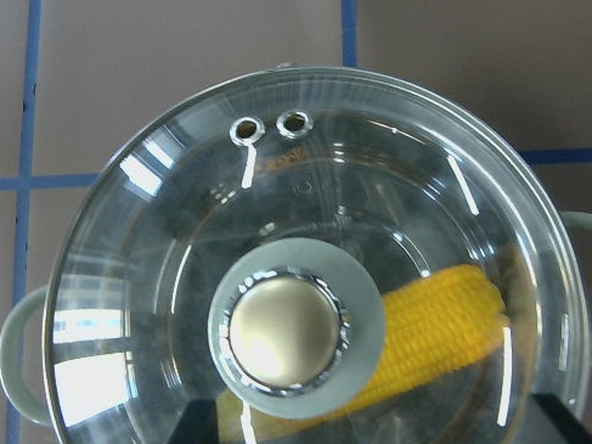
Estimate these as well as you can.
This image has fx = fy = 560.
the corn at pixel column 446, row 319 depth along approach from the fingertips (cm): 12
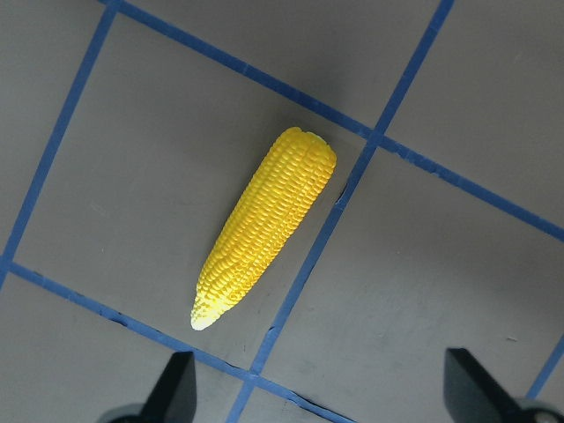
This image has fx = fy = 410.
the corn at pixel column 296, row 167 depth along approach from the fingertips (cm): 14
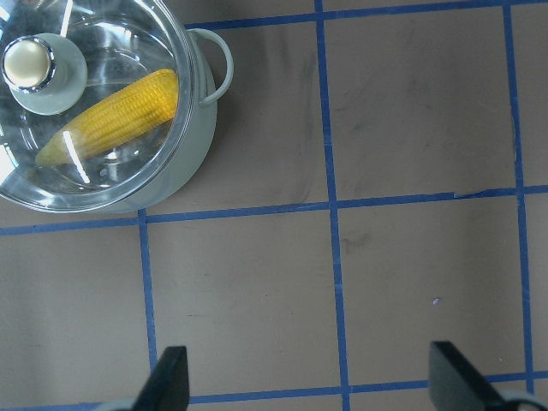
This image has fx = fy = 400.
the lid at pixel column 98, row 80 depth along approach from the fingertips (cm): 30
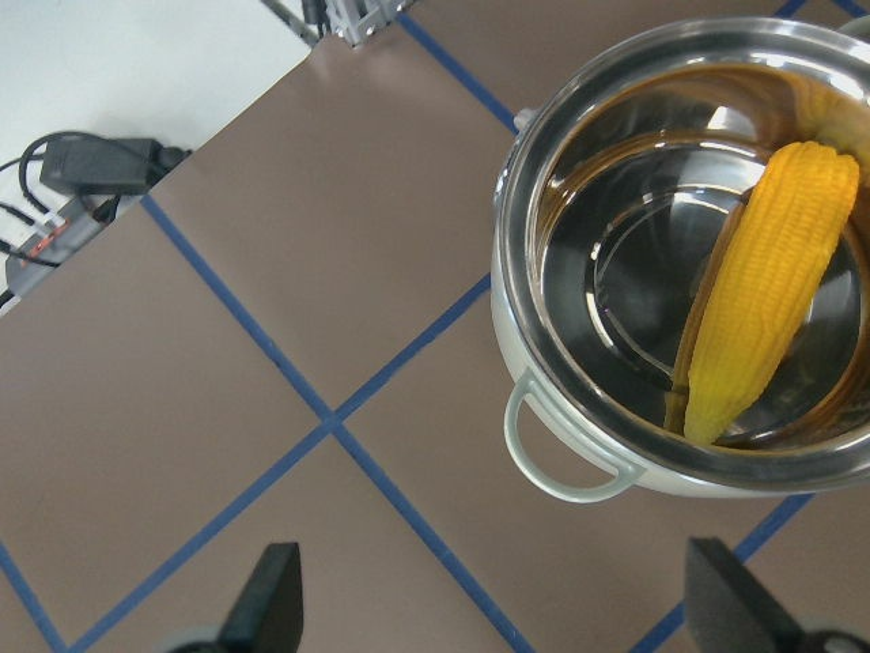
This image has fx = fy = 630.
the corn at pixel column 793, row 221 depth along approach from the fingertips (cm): 18
